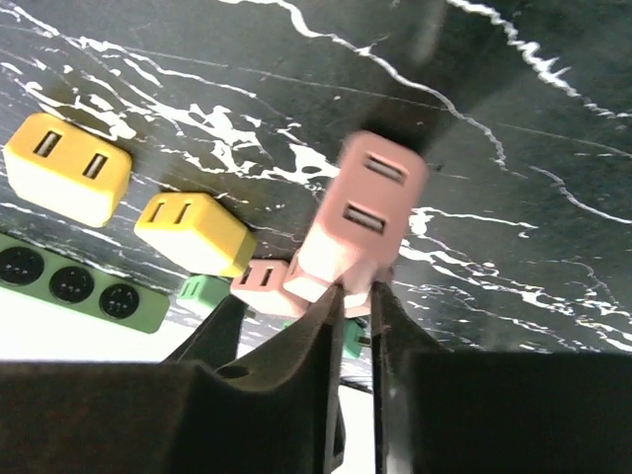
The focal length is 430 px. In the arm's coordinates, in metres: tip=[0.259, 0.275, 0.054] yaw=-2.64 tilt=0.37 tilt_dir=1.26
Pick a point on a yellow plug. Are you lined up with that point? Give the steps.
Yellow plug: at (68, 170)
Spot straight below the gripper: (356, 291)
Error right in the image ≈ -0.129 m
Error up in the image ≈ -0.002 m
Image right, in the arm's axes = (cos(yaw), sin(yaw)) = (cos(-2.64), sin(-2.64)) = (-0.877, -0.481)
Image up, in the arm's axes = (-sin(yaw), cos(yaw)) = (0.481, -0.877)
Move = error right · image right + error up · image up = -0.129 · (-0.877, -0.481) + (-0.002) · (0.481, -0.877) = (0.112, 0.064) m
Goal = tip + move = (0.259, 0.275) + (0.112, 0.064) = (0.371, 0.339) m
Length of the move = √(0.112² + 0.064²) = 0.129 m
Lined up (within 0.02 m)? 0.129 ≥ 0.02, so no
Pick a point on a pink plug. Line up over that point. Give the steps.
Pink plug: at (358, 227)
Spot straight below the gripper: (356, 291)
Error right in the image ≈ -0.001 m
Error up in the image ≈ 0.030 m
Image right, in the arm's axes = (cos(yaw), sin(yaw)) = (cos(-2.64), sin(-2.64)) = (-0.877, -0.481)
Image up, in the arm's axes = (-sin(yaw), cos(yaw)) = (0.481, -0.877)
Move = error right · image right + error up · image up = -0.001 · (-0.877, -0.481) + 0.030 · (0.481, -0.877) = (0.015, -0.026) m
Goal = tip + move = (0.259, 0.275) + (0.015, -0.026) = (0.274, 0.249) m
Length of the move = √(0.015² + (-0.026)²) = 0.030 m
Lined up already (within 0.02 m)? 0.030 ≥ 0.02, so no
